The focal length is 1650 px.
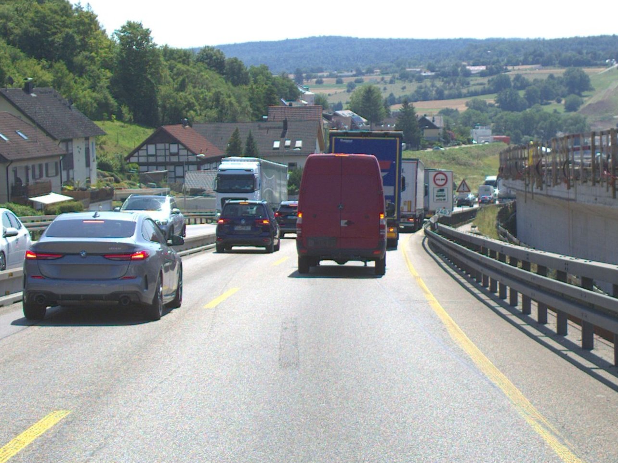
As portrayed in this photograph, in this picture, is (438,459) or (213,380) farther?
(213,380)

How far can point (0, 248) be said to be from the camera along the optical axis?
2944cm

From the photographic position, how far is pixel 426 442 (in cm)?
1081

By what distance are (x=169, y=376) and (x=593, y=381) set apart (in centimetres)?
380

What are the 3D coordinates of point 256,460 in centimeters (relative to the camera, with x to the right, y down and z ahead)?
(-32, 137, 994)

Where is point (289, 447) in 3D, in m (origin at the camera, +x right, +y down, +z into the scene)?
(-0.12, 1.37, 10.49)

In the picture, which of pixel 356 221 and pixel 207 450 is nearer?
pixel 207 450

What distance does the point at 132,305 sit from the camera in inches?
813

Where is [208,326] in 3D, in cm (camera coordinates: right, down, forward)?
(-125, 118, 2058)

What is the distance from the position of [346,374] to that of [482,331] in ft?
19.1

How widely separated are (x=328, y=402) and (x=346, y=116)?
147 feet

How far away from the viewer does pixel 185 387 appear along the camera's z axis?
1385cm

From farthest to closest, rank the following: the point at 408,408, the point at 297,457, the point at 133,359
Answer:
the point at 133,359 > the point at 408,408 > the point at 297,457

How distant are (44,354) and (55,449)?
657cm

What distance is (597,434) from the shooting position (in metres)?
11.4

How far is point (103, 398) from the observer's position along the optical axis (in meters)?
13.1

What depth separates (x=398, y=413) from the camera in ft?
40.5

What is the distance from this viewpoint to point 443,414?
12.4 metres

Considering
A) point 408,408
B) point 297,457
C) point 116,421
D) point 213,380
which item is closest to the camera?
point 297,457

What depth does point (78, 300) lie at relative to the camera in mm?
20466

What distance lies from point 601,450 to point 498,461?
0.78 metres

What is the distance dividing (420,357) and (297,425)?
543cm
